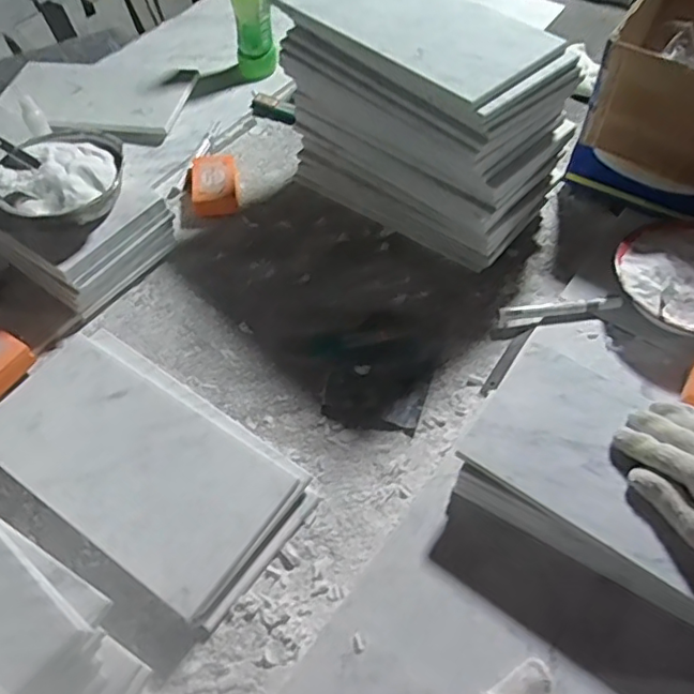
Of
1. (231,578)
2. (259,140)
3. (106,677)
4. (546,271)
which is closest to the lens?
(106,677)

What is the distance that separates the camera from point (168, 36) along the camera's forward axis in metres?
1.152

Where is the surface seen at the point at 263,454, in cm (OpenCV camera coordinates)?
(-8.3, 10.7, 62.9)

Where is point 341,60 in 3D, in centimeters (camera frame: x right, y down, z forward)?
(-0.7, -32.3, 70.5)

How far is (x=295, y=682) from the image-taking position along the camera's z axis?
52.5cm

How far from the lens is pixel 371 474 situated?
62.6 cm

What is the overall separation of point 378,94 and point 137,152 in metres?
0.417

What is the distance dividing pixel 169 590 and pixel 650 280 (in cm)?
57.6

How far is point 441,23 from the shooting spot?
2.226ft

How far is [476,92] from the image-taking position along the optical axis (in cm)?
59.4

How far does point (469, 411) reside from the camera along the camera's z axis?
667 millimetres

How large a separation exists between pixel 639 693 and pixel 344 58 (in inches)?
26.74

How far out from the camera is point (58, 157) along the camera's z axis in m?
0.725

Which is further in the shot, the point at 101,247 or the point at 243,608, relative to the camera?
the point at 101,247

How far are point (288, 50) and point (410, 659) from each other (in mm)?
671

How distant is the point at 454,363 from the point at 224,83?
2.208 ft

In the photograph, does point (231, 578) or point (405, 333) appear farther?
point (405, 333)

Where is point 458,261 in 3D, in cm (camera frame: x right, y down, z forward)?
(14.0, -10.7, 79.0)

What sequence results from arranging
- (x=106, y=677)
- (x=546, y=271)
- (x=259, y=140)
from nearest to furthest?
1. (x=106, y=677)
2. (x=546, y=271)
3. (x=259, y=140)

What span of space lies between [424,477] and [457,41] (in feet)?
1.460

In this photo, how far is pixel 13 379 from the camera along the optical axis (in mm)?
672

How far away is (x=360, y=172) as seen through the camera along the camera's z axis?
80.9 cm

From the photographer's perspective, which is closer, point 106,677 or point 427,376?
point 106,677
